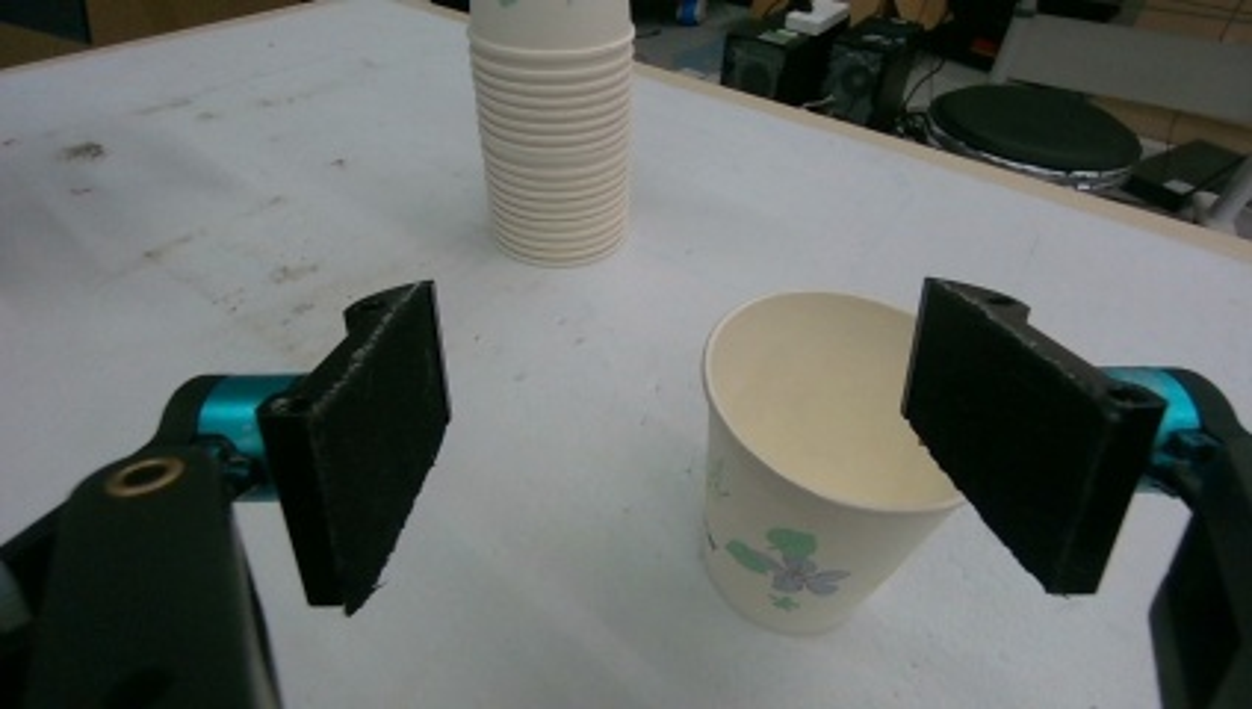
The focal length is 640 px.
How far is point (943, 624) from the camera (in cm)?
19.1
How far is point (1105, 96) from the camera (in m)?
1.55
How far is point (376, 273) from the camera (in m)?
0.31
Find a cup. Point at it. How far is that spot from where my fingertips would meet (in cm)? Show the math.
Where the fingertips would meet: pixel (676, 391), depth ≈ 11.2 cm
Cup: pixel (822, 353), depth ≈ 18.6 cm
Forward = object depth - fingertip depth = 18.6 - 11.2 = 7.4 cm
Right of the fingertips ≈ 4.8 cm
Down from the fingertips ≈ -0.7 cm
Straight-line distance = sqrt(forward^2 + right^2 + down^2) = sqrt(7.4^2 + 4.8^2 + (-0.7)^2) = 8.8 cm
